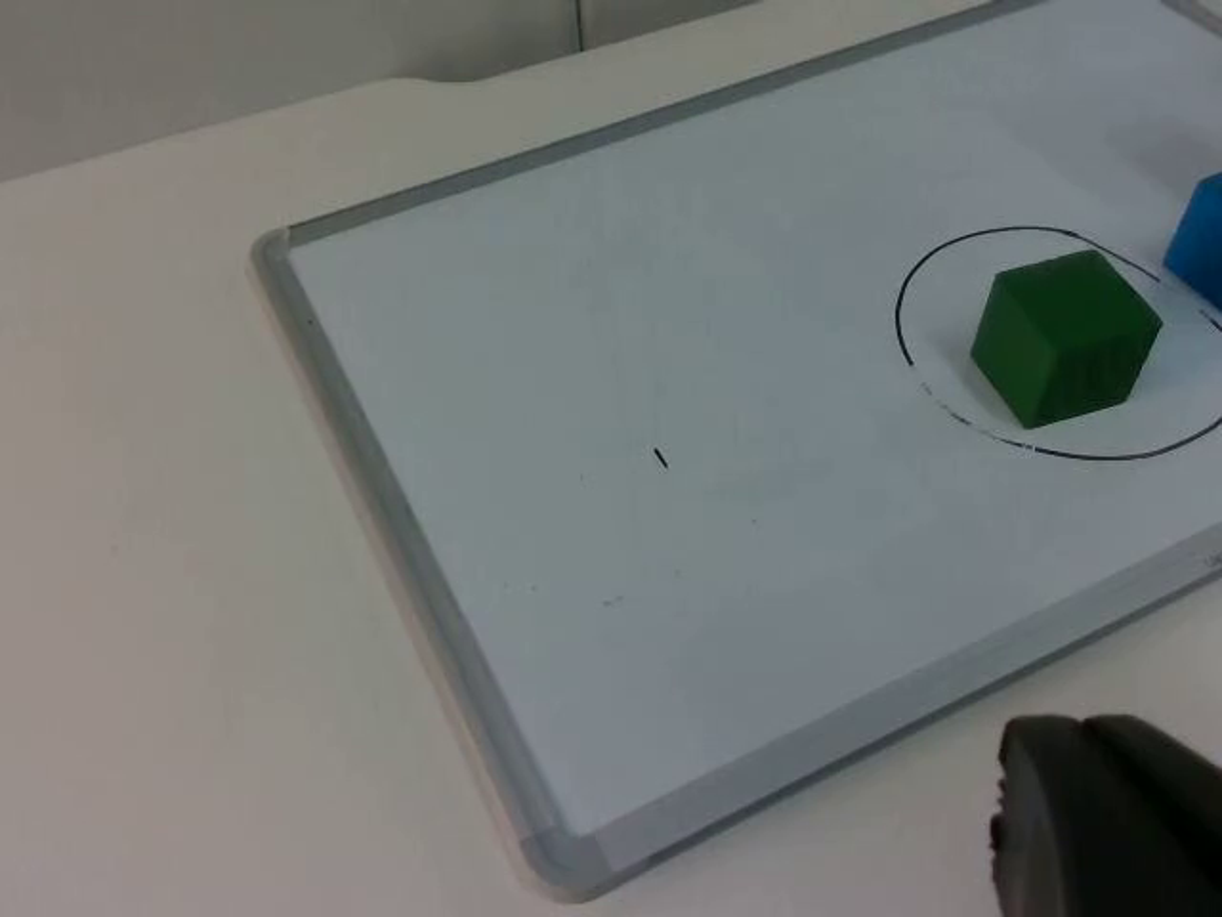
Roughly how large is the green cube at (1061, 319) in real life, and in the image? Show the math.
Actual size ≈ 6.6 cm
Edges: (1046, 262), (1086, 412)
Size in the image = sqrt((1086 - 1046)^2 + (412 - 262)^2) = 155 px
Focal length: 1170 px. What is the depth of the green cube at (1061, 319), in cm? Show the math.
Distance from the camera = focal length * actual size / size in the image = 1170 * 6.6 / 155 = 49.8 cm
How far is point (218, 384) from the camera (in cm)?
55.3
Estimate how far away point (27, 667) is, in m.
0.453
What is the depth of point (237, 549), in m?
0.488
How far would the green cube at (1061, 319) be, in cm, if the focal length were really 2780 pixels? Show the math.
Distance from the camera = focal length * actual size / size in the image = 2780 * 6.6 / 155 = 118.4 cm
